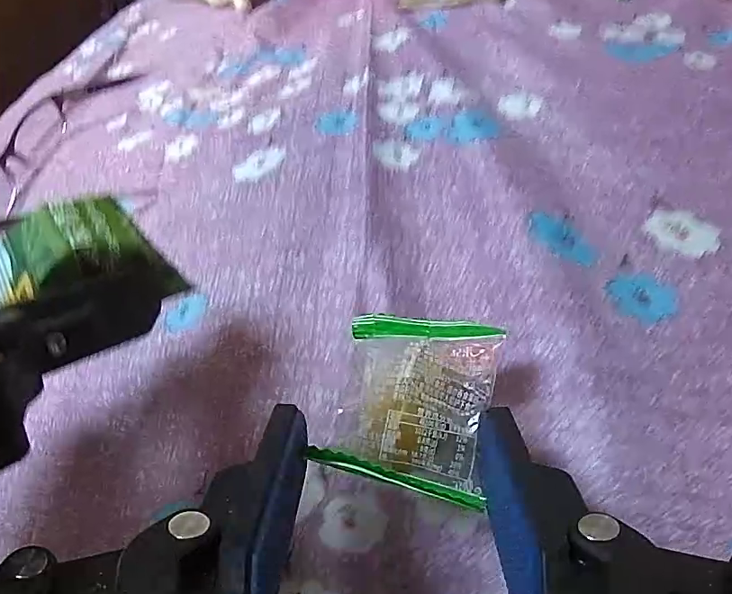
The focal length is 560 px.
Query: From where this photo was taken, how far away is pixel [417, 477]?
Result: Close to 0.122 m.
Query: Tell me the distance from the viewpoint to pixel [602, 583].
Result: About 0.066 m.
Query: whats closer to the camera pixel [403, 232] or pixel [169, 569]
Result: That's pixel [169, 569].
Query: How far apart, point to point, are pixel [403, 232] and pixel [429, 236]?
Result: That's roughly 0.010 m.
